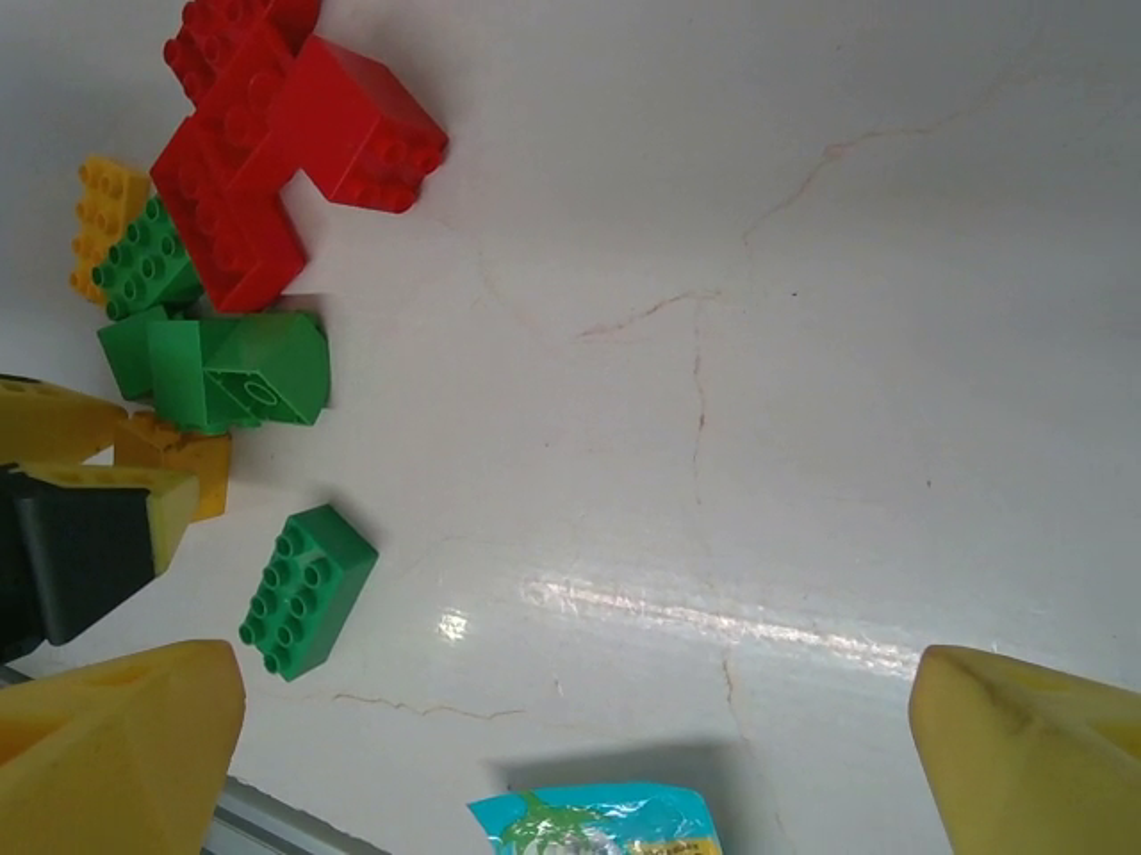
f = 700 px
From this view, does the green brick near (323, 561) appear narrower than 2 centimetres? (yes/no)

No.

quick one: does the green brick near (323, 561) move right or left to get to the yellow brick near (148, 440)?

Left.

